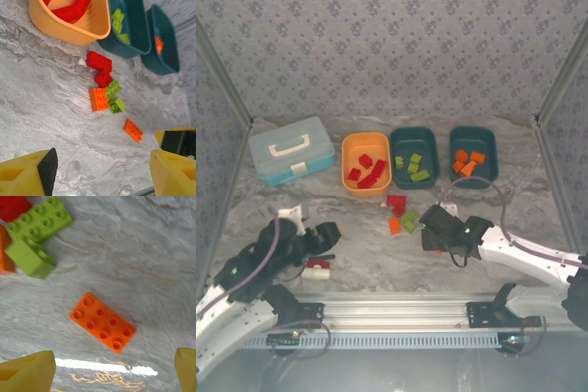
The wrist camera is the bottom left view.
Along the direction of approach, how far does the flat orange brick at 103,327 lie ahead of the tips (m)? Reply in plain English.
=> Ignoring sideways offset, the flat orange brick at 103,327 is ahead of the fingertips along the gripper's axis by 0.063 m.
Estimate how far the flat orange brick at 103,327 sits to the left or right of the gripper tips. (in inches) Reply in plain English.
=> The lateral move that lines the hand up with the flat orange brick at 103,327 is 0.4 in to the left.
